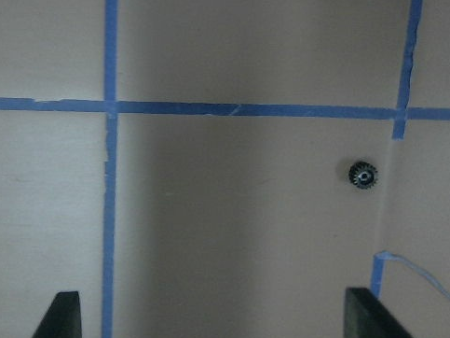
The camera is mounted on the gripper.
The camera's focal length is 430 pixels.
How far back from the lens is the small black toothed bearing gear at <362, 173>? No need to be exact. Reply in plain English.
The estimated depth of the small black toothed bearing gear at <362, 173> from the camera is 0.36 m.

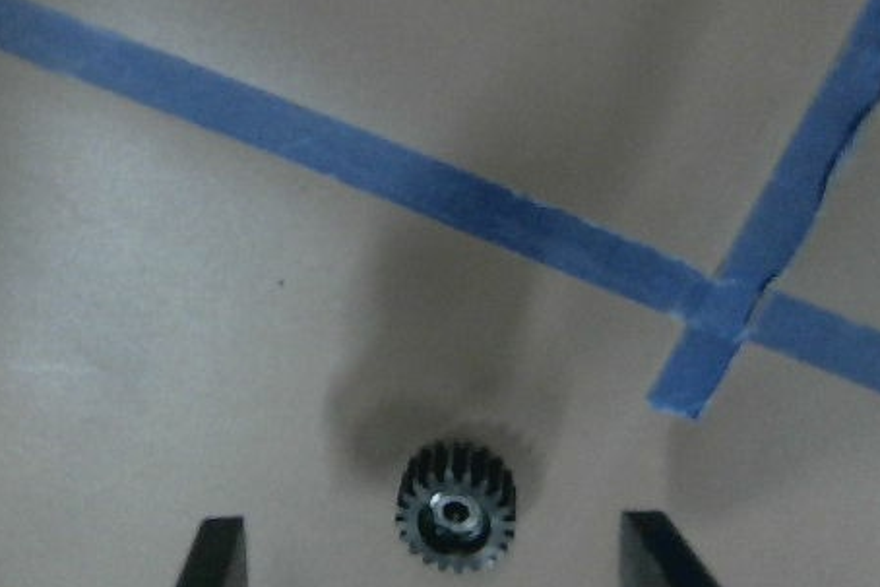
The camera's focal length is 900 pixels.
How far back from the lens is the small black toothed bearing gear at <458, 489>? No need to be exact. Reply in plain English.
The estimated depth of the small black toothed bearing gear at <458, 489> from the camera is 0.16 m.

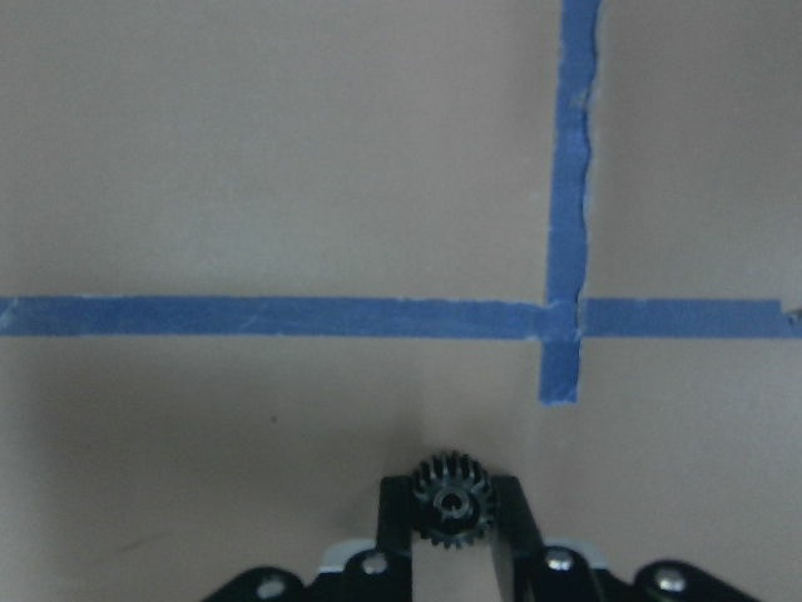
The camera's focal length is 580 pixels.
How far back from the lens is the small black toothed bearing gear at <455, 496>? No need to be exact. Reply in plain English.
The estimated depth of the small black toothed bearing gear at <455, 496> from the camera is 0.14 m.

